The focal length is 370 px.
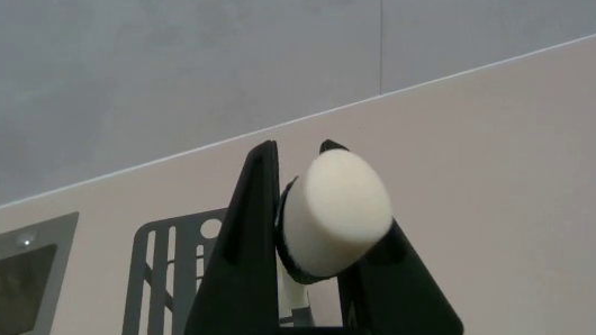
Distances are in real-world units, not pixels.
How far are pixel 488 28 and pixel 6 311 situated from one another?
929 millimetres

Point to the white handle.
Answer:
(334,209)

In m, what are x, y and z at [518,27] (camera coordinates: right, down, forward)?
(0.364, -0.231, 0.637)

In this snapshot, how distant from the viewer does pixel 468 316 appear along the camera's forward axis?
0.349 m

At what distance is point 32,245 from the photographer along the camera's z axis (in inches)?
21.93

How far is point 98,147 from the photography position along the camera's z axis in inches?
22.97

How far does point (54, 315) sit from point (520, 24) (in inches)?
32.69

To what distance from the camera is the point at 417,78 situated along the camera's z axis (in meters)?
0.653

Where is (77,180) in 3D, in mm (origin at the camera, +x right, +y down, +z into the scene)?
(-401, 23, 634)

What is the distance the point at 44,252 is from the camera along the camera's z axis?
0.552m

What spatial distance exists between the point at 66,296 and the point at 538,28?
83.9cm

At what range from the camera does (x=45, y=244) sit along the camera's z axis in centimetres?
55.2

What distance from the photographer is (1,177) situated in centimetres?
61.0

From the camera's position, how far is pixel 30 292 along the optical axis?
559mm
